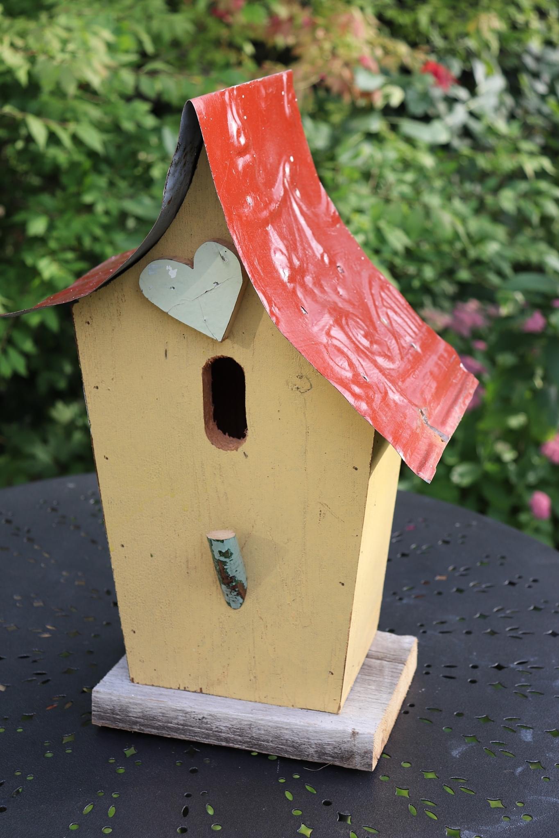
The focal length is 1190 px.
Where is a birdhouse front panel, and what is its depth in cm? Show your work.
Position in the image: (225, 489)
Endpoints: (200, 162), (287, 702)
Span in the image = sqrt((287 - 200)**2 + (702 - 162)**2) = 547 px
Real span ~ 33.5 cm
Depth = focal length * real span / span in the image = 1190 * 33.5 / 547 = 72.9 cm
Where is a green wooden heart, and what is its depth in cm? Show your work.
Position in the image: (196, 288)
Endpoints: (140, 282), (240, 292)
Span in the image = sqrt((240 - 140)**2 + (292 - 282)**2) = 100 px
Real span ~ 5.7 cm
Depth = focal length * real span / span in the image = 1190 * 5.7 / 100 = 67.8 cm
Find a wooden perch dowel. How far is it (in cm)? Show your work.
Position in the image: (229, 566)
Endpoints: (220, 530), (239, 607)
Span in the image = sqrt((239 - 220)**2 + (607 - 530)**2) = 79 px
Real span ~ 4.9 cm
Depth = focal length * real span / span in the image = 1190 * 4.9 / 79 = 73.8 cm
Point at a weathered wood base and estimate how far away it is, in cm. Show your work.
Position in the image: (273, 720)
Endpoints: (92, 717), (399, 707)
Span in the image = sqrt((399 - 92)**2 + (717 - 707)**2) = 307 px
Real span ~ 19.5 cm
Depth = focal length * real span / span in the image = 1190 * 19.5 / 307 = 75.6 cm
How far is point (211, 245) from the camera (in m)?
0.671
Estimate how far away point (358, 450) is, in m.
0.690
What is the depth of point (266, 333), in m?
0.685
